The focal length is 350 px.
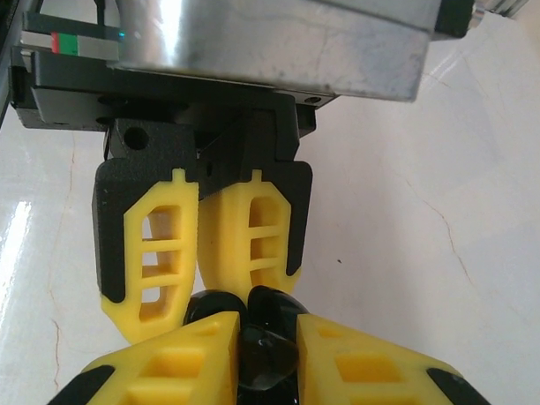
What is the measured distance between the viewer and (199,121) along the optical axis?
0.105 m

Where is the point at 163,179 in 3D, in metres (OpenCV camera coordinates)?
(-0.028, -0.006, 0.090)

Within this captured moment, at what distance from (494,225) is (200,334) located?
404 millimetres

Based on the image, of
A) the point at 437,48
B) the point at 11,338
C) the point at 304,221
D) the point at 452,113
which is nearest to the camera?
the point at 304,221

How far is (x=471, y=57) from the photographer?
1.688ft

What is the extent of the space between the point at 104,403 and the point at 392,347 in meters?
0.054

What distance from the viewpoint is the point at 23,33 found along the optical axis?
78 mm

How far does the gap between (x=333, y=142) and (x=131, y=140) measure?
0.290 m

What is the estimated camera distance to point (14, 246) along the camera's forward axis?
9.04 inches

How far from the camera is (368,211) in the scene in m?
0.336

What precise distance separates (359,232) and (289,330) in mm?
244

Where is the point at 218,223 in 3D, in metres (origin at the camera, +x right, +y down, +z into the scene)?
(-0.017, 0.007, 0.115)

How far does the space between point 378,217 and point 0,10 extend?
1.235 ft

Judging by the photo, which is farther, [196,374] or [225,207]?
[225,207]

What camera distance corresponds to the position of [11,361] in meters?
0.204

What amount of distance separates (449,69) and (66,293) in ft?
1.724

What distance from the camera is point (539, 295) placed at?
36.2 centimetres

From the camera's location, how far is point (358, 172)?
35.2cm

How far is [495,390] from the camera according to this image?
0.300 m

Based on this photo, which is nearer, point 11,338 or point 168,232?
point 168,232

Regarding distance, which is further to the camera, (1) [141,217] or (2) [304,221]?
(2) [304,221]

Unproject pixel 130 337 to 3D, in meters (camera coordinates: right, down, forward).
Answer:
(-0.039, 0.038, 0.095)

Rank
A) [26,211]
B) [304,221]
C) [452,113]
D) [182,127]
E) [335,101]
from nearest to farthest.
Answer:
[182,127] → [304,221] → [26,211] → [335,101] → [452,113]
